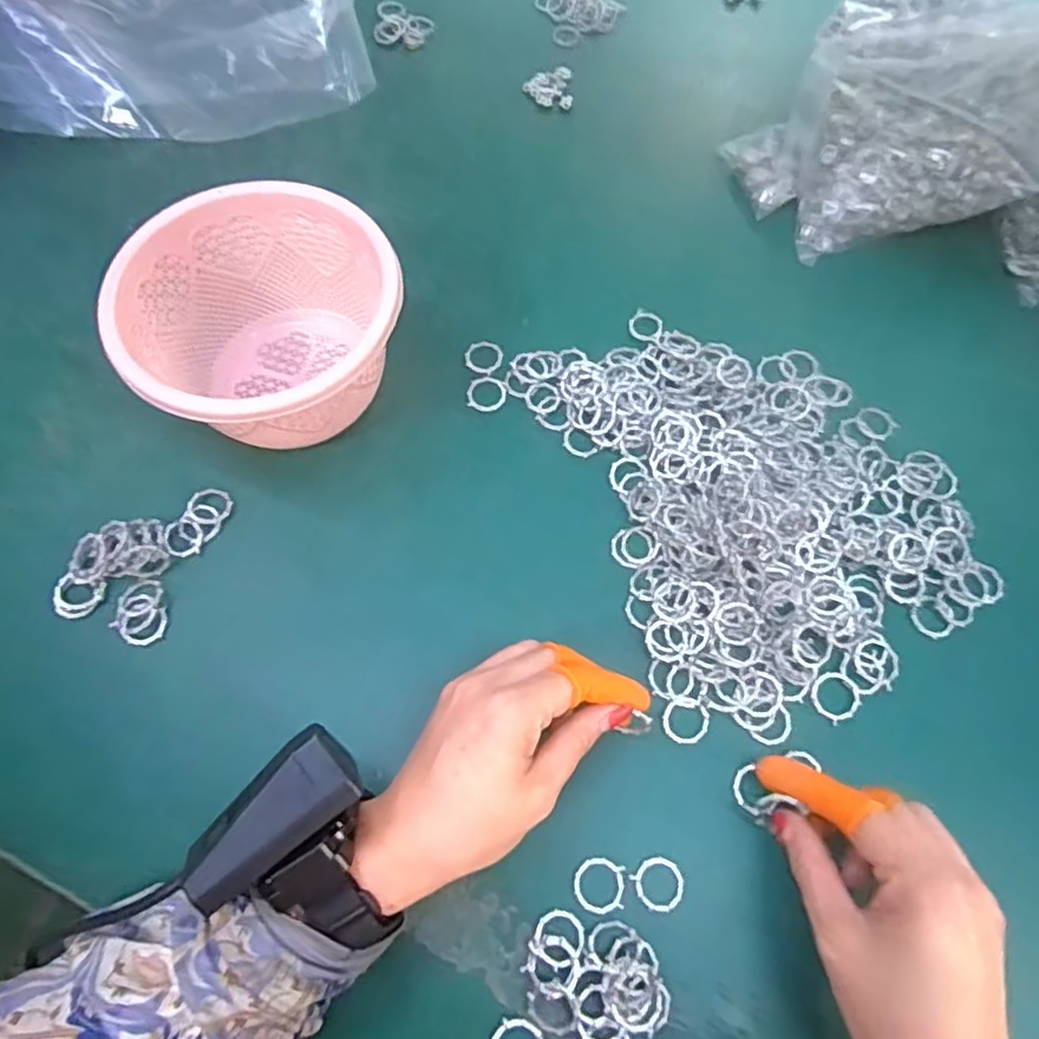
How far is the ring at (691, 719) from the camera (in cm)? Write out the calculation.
Opposite edges: (660, 721), (710, 721)
True size ≈ 2.5 cm
Size in pixels = 710 - 660 = 50 px
Focal length ≈ 690 px
Distance = focal length · true size / size in pixels = 690 · 2.5 / 50 = 34.5 cm
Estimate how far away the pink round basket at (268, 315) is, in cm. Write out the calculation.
Opposite edges: (96, 310), (402, 310)
True size ≈ 17.5 cm
Size in pixels = 402 - 96 = 306 px
Distance = focal length · true size / size in pixels = 690 · 17.5 / 306 = 39.5 cm
